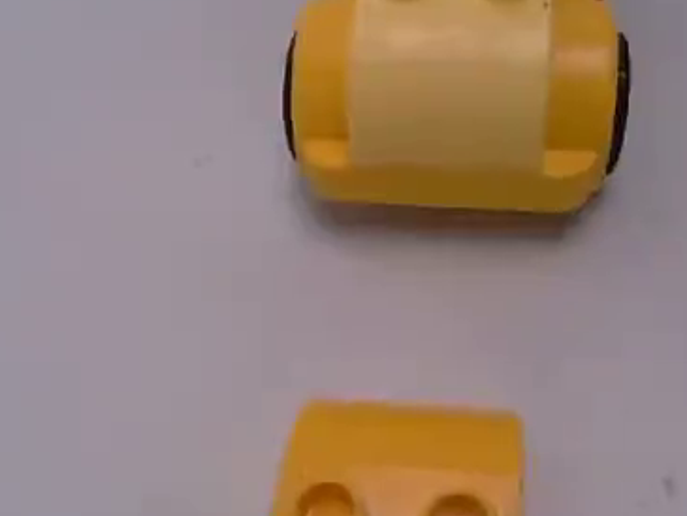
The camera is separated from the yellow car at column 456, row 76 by 4.6 inches.
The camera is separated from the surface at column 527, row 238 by 5.4 inches.
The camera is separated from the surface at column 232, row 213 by 5.9 inches.
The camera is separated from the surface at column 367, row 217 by 5.7 inches.
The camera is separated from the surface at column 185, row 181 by 6.2 inches.
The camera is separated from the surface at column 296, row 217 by 5.8 inches.
